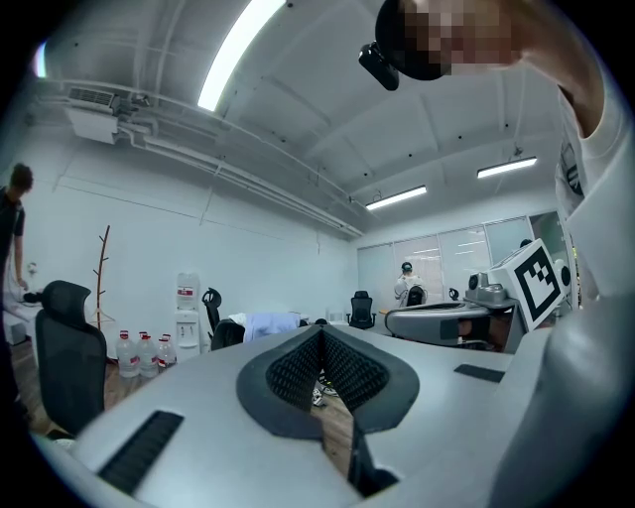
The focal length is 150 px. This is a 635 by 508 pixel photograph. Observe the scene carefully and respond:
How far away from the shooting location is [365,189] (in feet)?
10.378

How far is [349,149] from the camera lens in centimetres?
247.3

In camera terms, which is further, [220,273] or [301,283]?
[301,283]

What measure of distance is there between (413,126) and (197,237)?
3.774 meters

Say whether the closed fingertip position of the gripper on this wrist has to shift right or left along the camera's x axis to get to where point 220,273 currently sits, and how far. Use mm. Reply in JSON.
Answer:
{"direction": "left", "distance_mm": 1421}

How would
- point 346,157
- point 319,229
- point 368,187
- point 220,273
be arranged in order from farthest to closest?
point 319,229, point 368,187, point 346,157, point 220,273

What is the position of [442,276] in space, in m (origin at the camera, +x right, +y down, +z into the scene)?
(2.628, 0.499, 2.638)

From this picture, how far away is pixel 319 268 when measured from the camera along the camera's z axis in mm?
3352

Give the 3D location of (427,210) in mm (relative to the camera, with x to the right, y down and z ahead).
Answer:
(2587, -1005, 3040)

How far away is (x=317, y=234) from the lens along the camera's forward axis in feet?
11.514

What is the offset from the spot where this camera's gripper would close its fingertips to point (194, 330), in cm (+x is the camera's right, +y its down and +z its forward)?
(-145.7, 86.5, 123.4)

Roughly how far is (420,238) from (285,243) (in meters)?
3.011

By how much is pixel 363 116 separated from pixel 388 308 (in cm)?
385.2

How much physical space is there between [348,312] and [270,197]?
331.3cm

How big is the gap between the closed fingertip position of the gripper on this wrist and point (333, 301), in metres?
3.571

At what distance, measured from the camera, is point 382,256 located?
12.042 feet

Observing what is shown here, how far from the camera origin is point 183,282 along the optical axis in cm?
143.8

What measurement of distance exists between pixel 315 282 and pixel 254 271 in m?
1.337

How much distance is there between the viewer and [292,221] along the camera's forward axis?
303.7 centimetres

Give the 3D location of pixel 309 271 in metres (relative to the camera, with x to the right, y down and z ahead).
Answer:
(-0.196, 0.389, 3.123)

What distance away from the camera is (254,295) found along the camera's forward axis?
2.249 metres

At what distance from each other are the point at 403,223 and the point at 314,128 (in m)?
2.904

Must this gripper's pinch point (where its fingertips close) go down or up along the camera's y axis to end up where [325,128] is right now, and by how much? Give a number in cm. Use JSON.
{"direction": "up", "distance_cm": 212.2}

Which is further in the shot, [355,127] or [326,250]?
[326,250]

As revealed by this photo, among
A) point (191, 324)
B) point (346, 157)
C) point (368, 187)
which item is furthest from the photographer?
point (368, 187)

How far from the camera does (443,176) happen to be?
2540 mm

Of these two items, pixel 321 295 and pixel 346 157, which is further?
pixel 321 295
